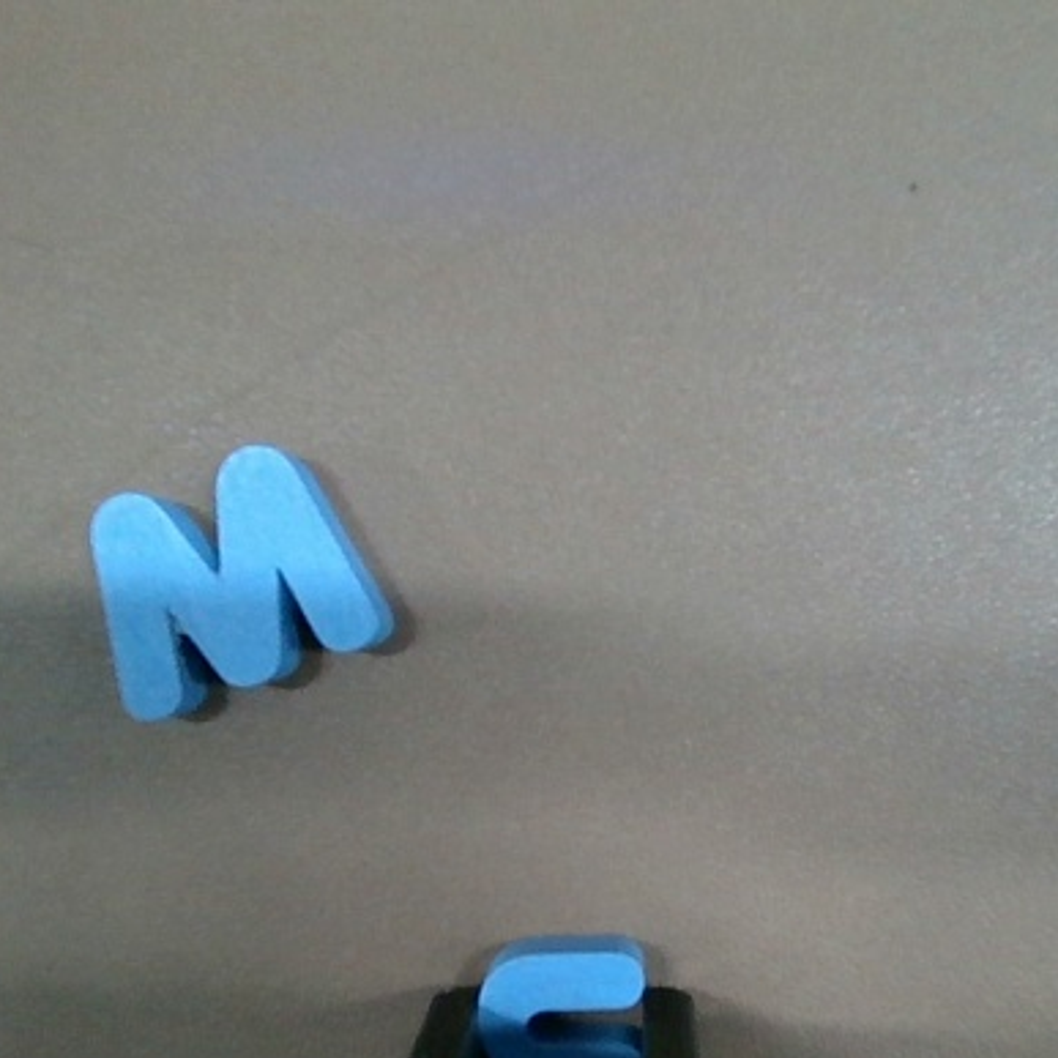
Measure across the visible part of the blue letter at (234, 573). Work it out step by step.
Real size ≈ 3.6 cm
Endpoints: (108, 619), (344, 534)
Size in pixels = √((344 − 108)² + (619 − 534)²) = 251 px
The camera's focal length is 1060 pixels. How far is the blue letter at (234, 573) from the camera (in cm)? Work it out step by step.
Depth = focal length × real size / size in pixels = 1060 × 3.6 / 251 = 15.2 cm
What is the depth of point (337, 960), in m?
0.158
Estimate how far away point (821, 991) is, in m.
0.156
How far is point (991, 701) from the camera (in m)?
0.153
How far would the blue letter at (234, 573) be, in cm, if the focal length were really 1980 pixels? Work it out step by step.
Depth = focal length × real size / size in pixels = 1980 × 3.6 / 251 = 28.4 cm
